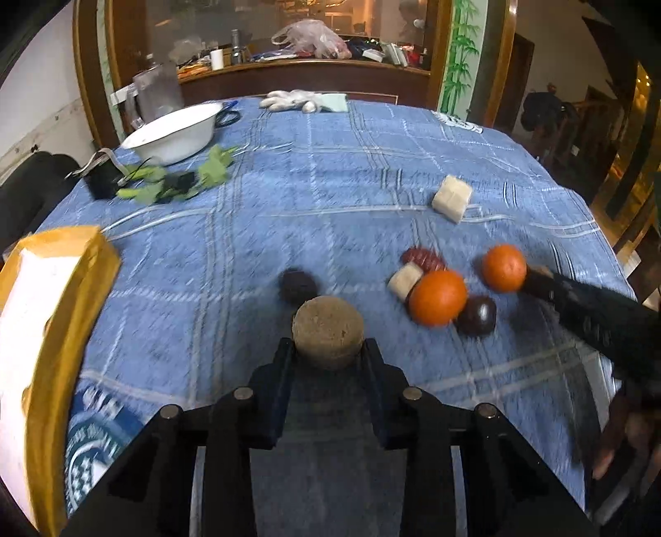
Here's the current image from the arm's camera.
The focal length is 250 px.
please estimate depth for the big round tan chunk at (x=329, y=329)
approximately 10.7 cm
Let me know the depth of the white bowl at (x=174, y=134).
approximately 22.5 cm
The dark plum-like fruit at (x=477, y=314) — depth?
approximately 13.0 cm
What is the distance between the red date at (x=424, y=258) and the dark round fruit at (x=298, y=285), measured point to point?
approximately 8.5 cm
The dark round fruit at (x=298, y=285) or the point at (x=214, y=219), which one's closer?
the dark round fruit at (x=298, y=285)
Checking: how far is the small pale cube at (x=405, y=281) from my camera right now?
approximately 14.7 cm
